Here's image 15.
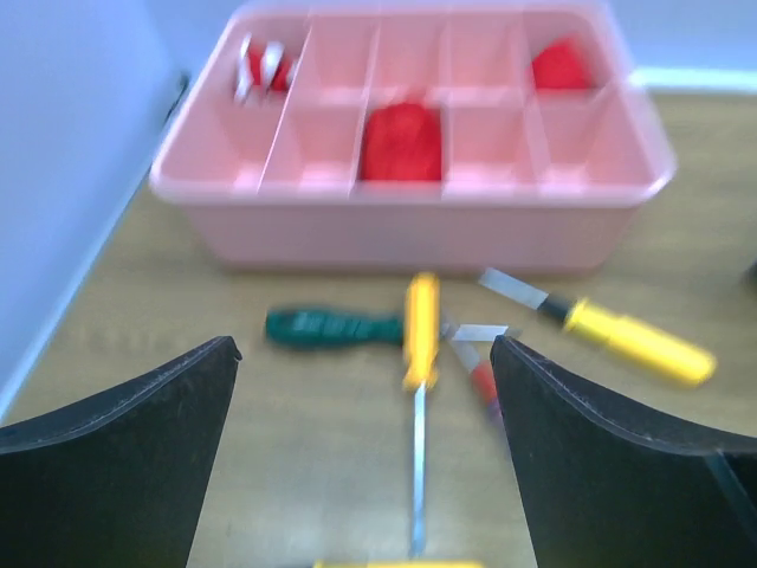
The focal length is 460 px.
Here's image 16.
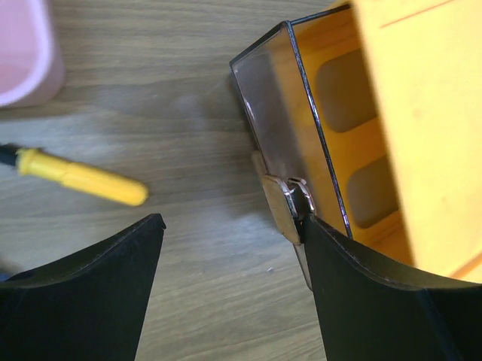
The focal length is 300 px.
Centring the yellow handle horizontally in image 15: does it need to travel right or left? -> Left
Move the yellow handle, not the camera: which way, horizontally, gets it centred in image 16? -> Right
